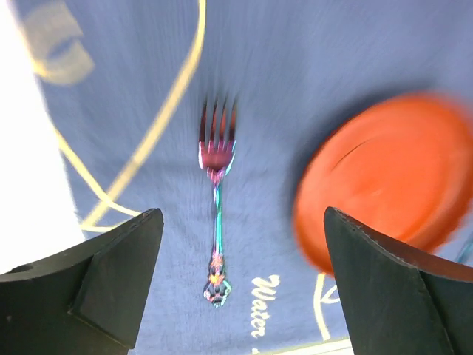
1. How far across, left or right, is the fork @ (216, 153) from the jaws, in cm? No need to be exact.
left by 2 centimetres
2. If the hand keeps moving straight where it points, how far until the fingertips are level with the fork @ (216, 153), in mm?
about 71 millimetres
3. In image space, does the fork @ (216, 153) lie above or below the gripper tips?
above
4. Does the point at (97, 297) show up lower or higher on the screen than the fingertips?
lower
